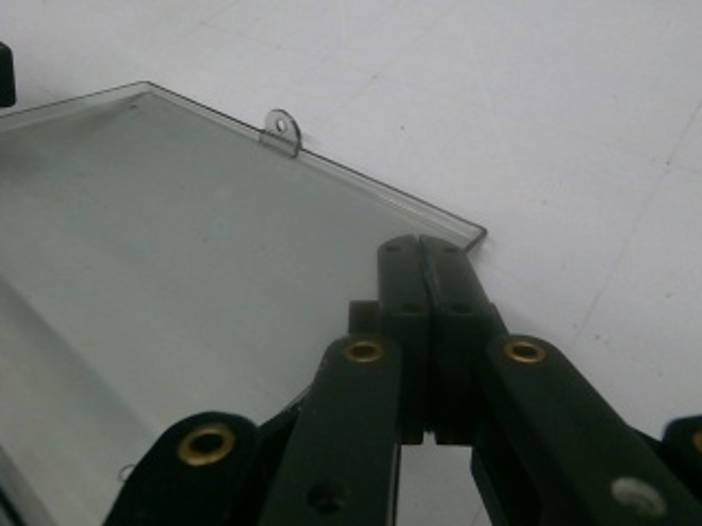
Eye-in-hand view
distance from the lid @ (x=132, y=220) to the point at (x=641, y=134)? ~185 millimetres.
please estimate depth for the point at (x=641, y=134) ~162 millimetres.
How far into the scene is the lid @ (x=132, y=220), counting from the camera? ~178 millimetres.
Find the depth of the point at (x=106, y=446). ~127 millimetres.
